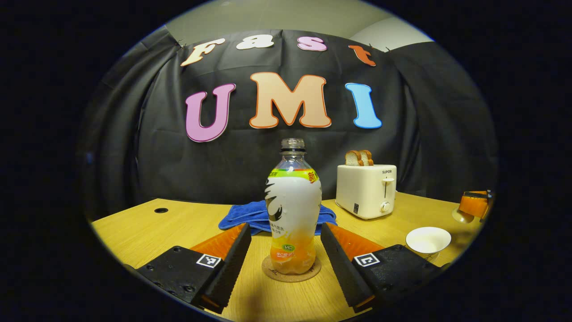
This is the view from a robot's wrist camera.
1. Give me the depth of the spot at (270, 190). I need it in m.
The spot at (270, 190) sits about 0.129 m away.
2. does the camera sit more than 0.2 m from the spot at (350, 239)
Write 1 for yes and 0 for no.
0
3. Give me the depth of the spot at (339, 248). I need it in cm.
The depth is 8.9 cm.
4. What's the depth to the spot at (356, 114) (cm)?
Around 65.6 cm.
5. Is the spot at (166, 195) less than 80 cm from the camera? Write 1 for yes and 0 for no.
1
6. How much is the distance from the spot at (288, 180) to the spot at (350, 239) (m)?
Looks like 0.084 m.
